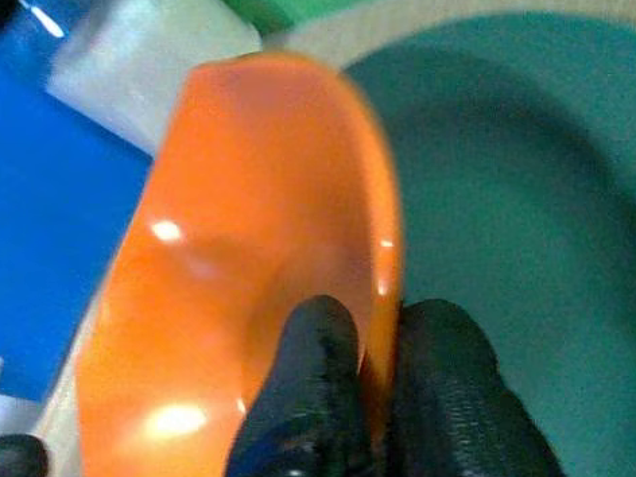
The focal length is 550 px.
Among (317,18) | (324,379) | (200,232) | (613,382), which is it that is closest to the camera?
(324,379)

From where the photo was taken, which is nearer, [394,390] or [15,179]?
[394,390]

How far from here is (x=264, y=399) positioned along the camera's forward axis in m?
0.07

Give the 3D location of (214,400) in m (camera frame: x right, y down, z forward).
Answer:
(-0.038, 0.059, 0.198)

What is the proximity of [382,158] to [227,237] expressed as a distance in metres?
0.11

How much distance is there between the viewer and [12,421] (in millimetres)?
432

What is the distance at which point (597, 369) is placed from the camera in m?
0.13

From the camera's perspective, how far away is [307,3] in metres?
0.33

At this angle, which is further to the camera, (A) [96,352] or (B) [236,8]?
(B) [236,8]

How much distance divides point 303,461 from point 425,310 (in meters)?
0.03

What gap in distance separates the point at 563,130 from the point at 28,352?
1.262ft

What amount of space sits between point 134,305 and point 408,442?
0.16 metres

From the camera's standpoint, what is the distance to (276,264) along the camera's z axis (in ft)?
0.60

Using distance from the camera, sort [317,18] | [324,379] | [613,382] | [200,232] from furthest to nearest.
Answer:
[317,18], [200,232], [613,382], [324,379]

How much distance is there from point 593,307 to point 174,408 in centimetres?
14.4

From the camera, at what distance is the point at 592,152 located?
0.498 feet

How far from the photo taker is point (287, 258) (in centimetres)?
18.0

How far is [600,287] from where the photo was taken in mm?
136

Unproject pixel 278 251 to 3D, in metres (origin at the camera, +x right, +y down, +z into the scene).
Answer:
(-0.013, 0.005, 0.182)

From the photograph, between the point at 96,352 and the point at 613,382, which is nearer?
the point at 613,382

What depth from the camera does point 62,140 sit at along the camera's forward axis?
0.38 meters

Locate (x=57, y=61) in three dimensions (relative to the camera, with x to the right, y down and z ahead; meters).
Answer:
(-0.147, -0.099, 0.317)

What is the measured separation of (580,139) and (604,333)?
0.186ft
